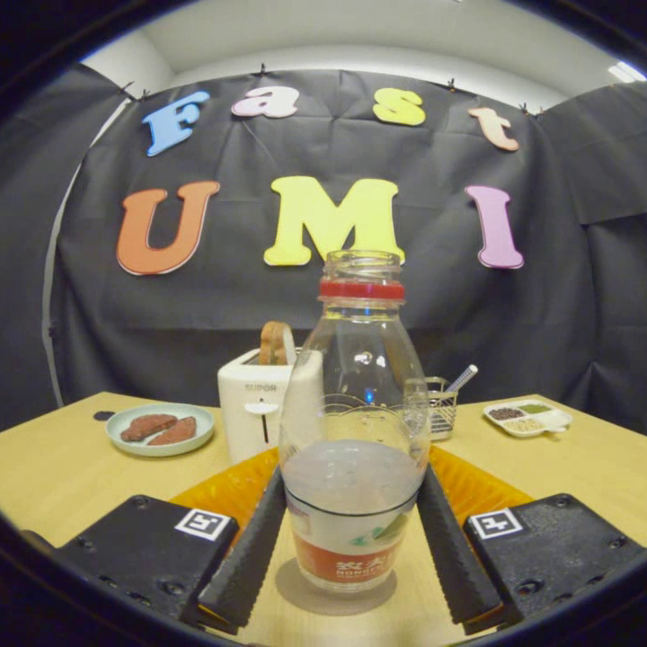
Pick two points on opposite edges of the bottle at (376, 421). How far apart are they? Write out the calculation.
Physical span ≈ 5.6 cm
Edge pixels: (280, 421), (429, 421)
Apparent span = 429 − 280 = 149 px
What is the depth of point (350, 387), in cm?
9.5
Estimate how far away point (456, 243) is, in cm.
70.8
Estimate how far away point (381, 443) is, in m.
0.094
